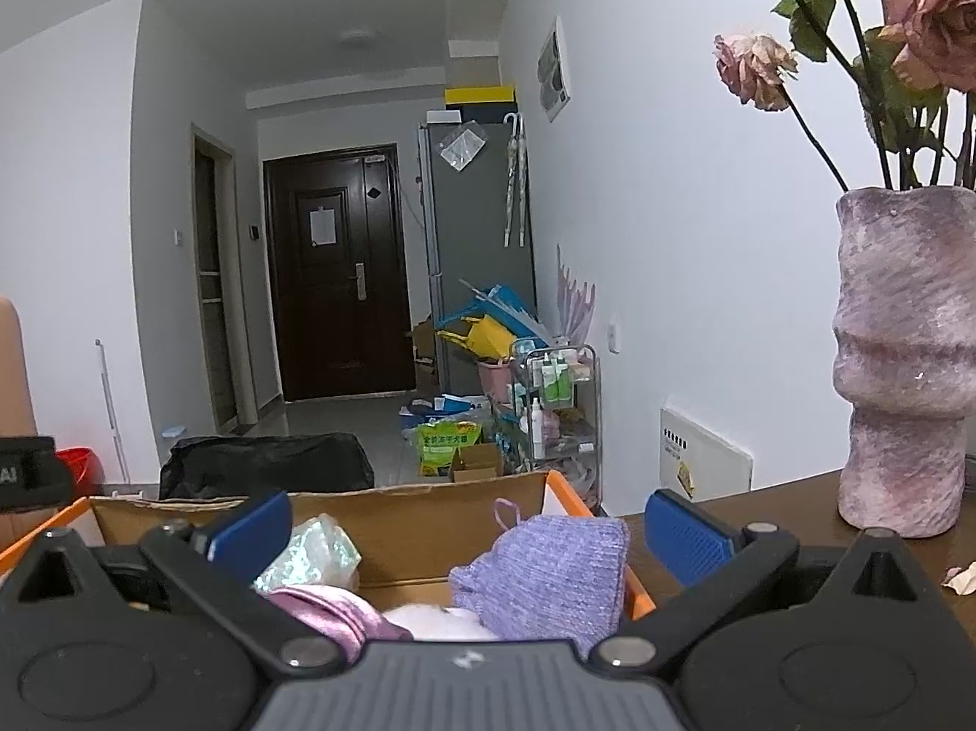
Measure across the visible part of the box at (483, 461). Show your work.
True span ≈ 20.7 cm
Edge pixels: (451, 465), (503, 459)
Apparent span = √((503 − 451)² + (465 − 459)²) = 52 px
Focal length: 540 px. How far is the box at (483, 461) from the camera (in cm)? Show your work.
Distance = focal length × true span ÷ apparent span = 540 × 20.7 ÷ 52 = 215.0 cm
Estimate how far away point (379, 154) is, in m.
4.39
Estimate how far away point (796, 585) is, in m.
0.08
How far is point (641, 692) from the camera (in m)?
0.05
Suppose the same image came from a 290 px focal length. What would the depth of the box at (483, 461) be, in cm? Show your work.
Distance = focal length × true span ÷ apparent span = 290 × 20.7 ÷ 52 = 115.4 cm
